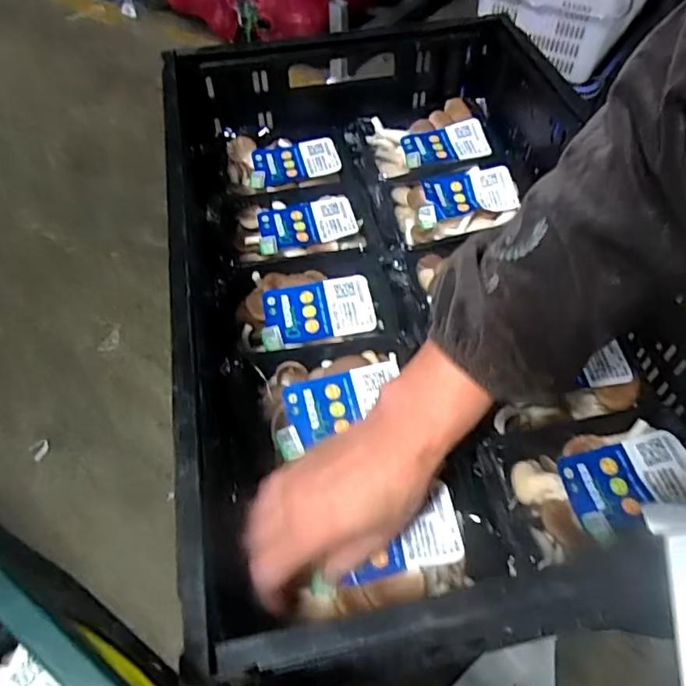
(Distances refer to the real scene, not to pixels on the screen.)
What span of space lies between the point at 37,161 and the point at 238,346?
164.8 cm

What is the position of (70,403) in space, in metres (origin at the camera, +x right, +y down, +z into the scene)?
(-0.627, 0.139, 1.255)

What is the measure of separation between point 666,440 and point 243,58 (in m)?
0.56

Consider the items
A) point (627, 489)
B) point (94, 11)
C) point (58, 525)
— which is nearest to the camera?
point (627, 489)

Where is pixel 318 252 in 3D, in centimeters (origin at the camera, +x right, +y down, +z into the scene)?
(-2.5, -9.1, 55.0)

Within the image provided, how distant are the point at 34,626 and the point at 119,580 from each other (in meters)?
0.89

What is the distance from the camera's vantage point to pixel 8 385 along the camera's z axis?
1257 millimetres

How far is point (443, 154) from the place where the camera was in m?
0.66

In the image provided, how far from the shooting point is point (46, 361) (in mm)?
1314

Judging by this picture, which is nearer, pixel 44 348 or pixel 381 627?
pixel 381 627

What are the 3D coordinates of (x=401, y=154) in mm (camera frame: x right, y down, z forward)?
(72, -233, 673)

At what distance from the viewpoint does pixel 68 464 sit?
114.8 centimetres

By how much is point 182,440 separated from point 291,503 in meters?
0.07

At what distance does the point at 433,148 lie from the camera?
0.66m

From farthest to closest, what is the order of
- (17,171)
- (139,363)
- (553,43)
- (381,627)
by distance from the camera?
(17,171) > (553,43) > (139,363) > (381,627)

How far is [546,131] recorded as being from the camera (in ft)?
1.93

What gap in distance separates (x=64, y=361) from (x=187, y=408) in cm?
114.7

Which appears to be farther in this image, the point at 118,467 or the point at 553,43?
the point at 553,43

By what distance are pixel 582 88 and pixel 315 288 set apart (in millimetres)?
1450

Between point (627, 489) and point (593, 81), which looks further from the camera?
point (593, 81)

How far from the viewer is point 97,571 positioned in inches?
38.81

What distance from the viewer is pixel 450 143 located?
2.189 feet

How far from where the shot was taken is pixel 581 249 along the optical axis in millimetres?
277
